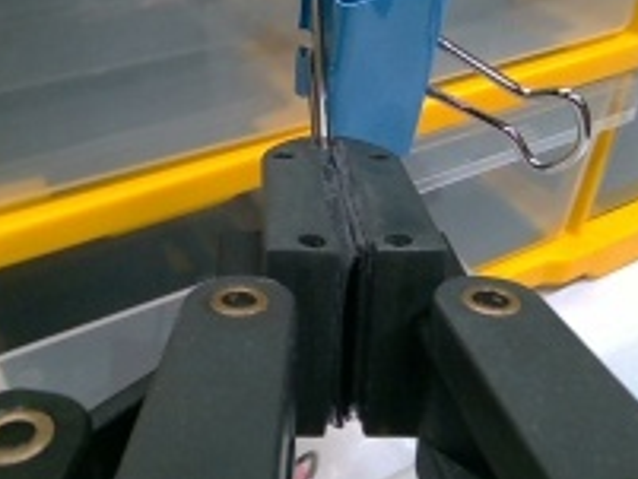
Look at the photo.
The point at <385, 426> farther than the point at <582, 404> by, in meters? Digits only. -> 0.028
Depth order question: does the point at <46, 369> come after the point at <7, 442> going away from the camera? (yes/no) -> yes
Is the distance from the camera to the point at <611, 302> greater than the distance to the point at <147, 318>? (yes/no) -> yes
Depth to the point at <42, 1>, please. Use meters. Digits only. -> 0.142
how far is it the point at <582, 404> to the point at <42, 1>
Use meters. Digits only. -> 0.132
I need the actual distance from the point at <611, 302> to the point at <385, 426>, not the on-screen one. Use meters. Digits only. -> 0.259
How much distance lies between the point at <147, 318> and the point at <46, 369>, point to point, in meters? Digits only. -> 0.027
